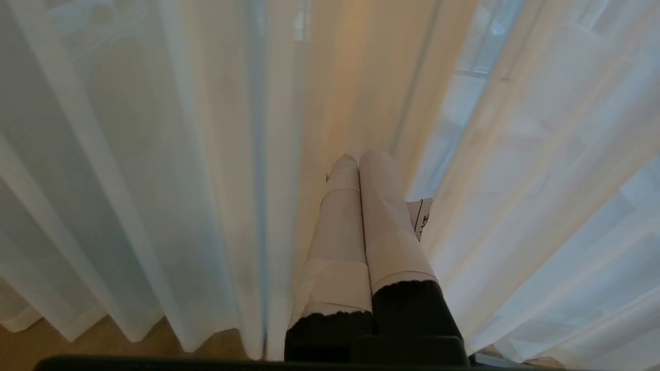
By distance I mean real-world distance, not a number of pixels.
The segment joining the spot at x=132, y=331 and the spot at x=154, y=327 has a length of 63 millimetres.
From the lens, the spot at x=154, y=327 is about 1072 millimetres away.
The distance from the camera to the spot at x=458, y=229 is 656 millimetres.
